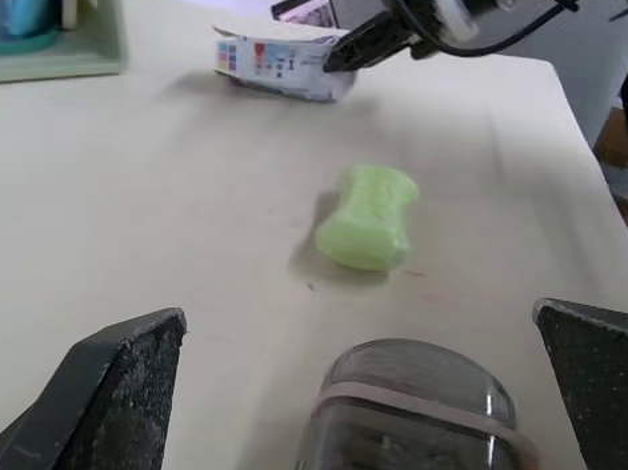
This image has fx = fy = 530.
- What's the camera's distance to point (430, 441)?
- Approx. 14.5 cm
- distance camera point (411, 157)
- Approx. 37.8 cm
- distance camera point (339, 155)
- Approx. 37.2 cm
